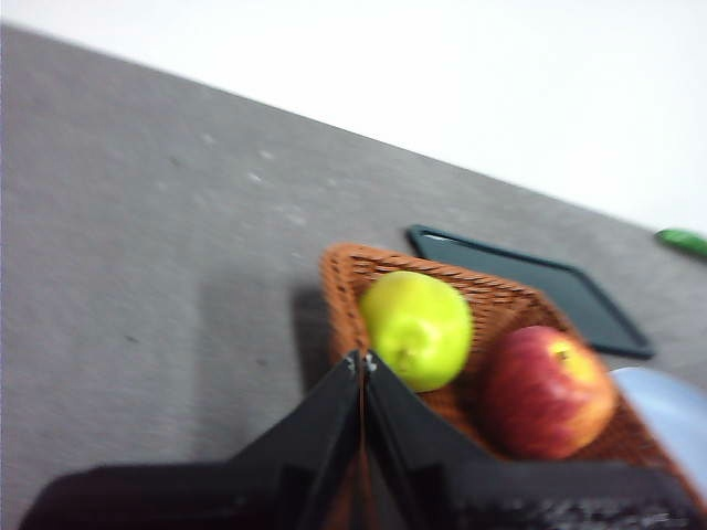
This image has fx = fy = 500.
Could you estimate how far the green fruit at (418, 329) is from the camera?
10.3in
Could you estimate how far the apple at (546, 390) is from the camera?
10.5in
Could you estimate how far the surface at (541, 125) is from the camera?
33.8in
Could you estimate how far the surface at (488, 54) is from the camera?
30.0in
Could you estimate how far the surface at (647, 432) is from the camera?
11.6in
Could you estimate how far the surface at (167, 410) is from the camera?
9.8in
the surface at (214, 177) further from lens than the surface at (80, 506)
True or false?
true
